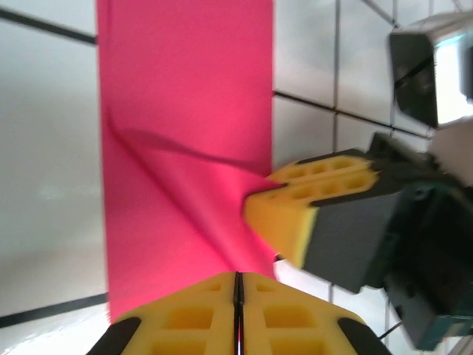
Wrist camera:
Input: I need to center on the paper near x=185, y=111. Shift left or right?
Output: left
Input: How far is the paper near x=185, y=111 in front of your fingers, counting only the direction they point?
Output: 0.068 m
Input: For alignment with the paper near x=185, y=111, how much vertical motion in the tool frame does the gripper need?
Output: 0.040 m up
